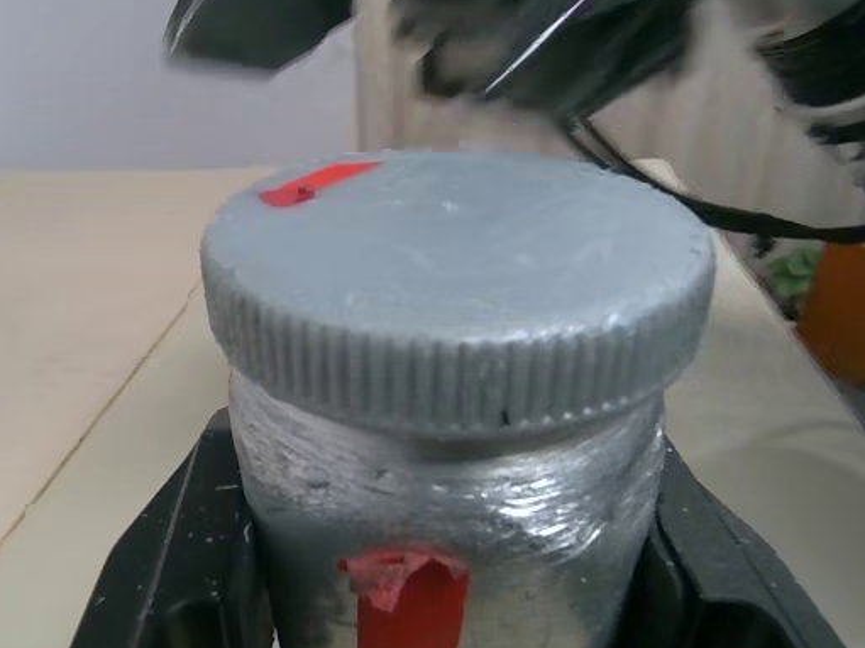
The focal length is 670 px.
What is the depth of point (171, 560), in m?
0.062
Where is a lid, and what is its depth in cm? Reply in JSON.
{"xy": [483, 308], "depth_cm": 5.2}
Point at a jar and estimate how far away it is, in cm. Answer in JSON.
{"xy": [498, 266], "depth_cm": 5.7}
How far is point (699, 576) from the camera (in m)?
0.061
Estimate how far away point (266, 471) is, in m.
0.062
